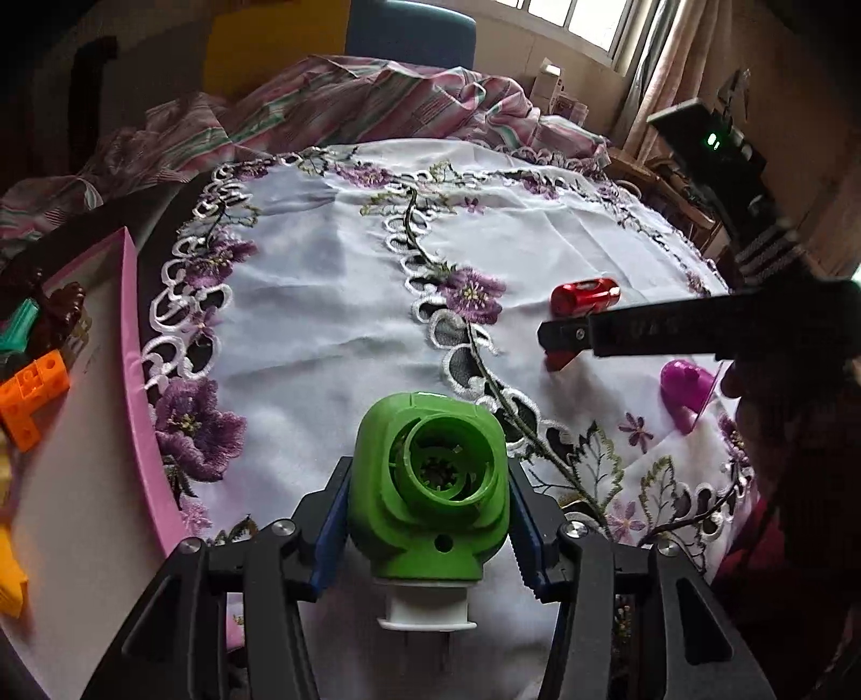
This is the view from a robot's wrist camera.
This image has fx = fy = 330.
To pick up the green plastic housing at <446, 482>, how wide is it across (inches)? Roughly is fine. 2 in wide.
Estimate the true distance between the embroidered white cloth at <342, 314> and the green plastic housing at <446, 482>. Give it in inches. Roughly is fine. Roughly 5 in in a straight line.
Of the embroidered white cloth and the green plastic housing at <446, 482>, which lies nearer to the camera? the green plastic housing
